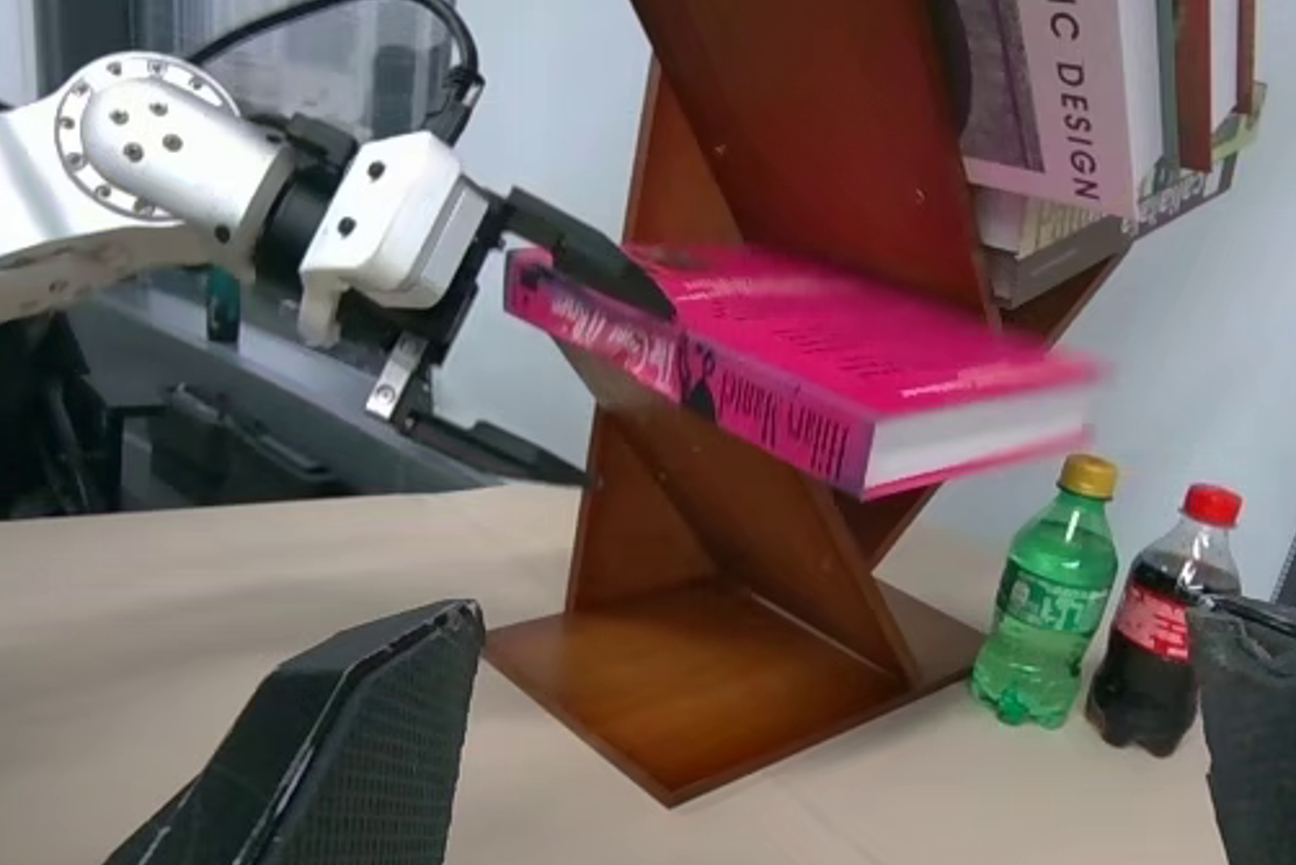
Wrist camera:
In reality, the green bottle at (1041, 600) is 5.9 cm wide.
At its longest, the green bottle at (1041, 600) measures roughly 15.8 cm.
